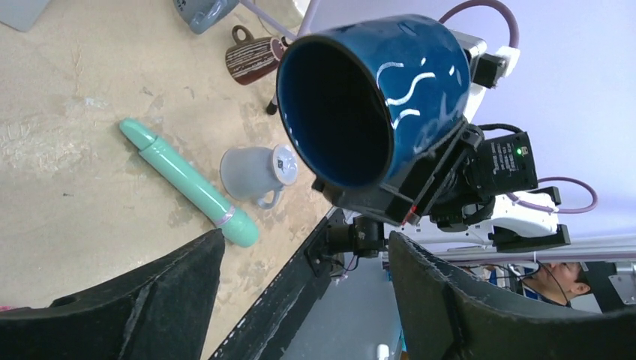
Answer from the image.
The dark blue mug at (x=374, y=75) sideways from the fingers: how far?
Answer: That's 1.3 inches to the right.
What forward advance puts the fingertips level with the dark blue mug at (x=374, y=75)?
Answer: Around 2.2 inches to go.
